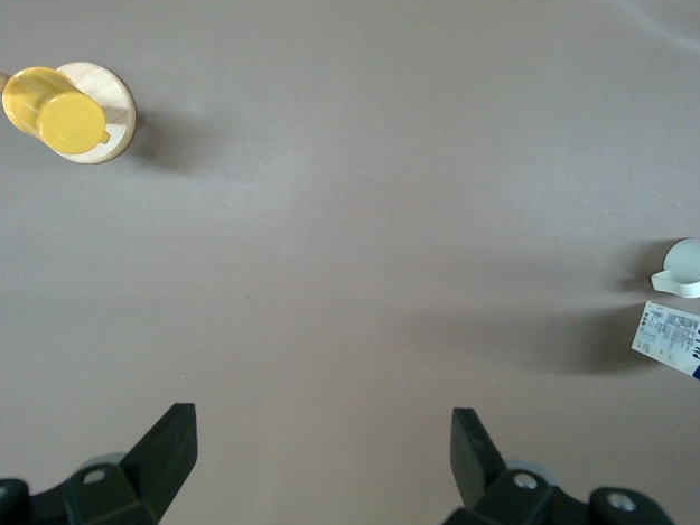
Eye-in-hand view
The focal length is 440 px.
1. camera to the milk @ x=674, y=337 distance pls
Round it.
54 centimeters
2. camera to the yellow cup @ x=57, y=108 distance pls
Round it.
43 centimeters
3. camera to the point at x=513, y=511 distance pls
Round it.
9 centimeters
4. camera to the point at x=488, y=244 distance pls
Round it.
59 centimeters
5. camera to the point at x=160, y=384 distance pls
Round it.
63 centimeters
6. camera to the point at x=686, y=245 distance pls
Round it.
57 centimeters
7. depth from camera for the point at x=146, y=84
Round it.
58 centimeters
